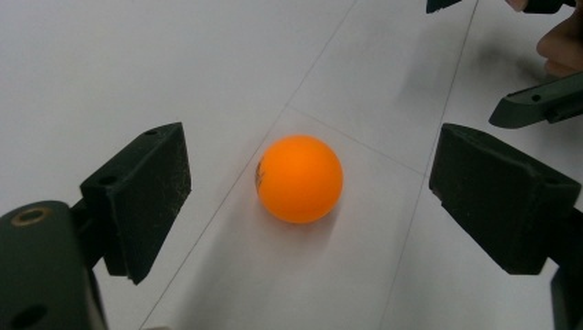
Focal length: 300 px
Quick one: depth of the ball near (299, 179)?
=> I'd estimate 0.121m.
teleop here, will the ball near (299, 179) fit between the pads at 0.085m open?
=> Yes
